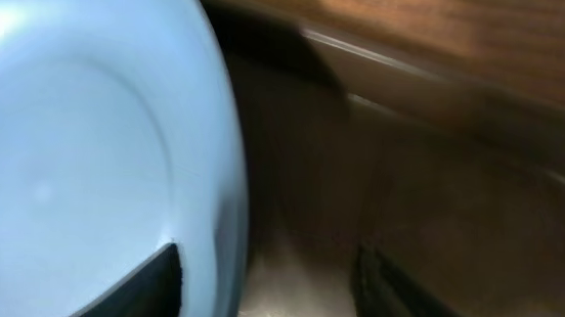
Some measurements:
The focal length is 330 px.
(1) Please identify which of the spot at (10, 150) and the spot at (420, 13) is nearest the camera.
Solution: the spot at (420, 13)
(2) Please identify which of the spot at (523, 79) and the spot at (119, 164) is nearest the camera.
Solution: the spot at (523, 79)
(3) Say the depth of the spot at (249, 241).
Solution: 11.8 cm
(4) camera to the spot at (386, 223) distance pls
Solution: 11.0 cm
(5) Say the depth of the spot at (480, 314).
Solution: 10.4 cm
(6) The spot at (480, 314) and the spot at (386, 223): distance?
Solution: 3.7 cm
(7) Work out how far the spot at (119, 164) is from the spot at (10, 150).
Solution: 5.6 cm
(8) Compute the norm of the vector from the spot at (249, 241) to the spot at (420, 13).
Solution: 9.7 cm
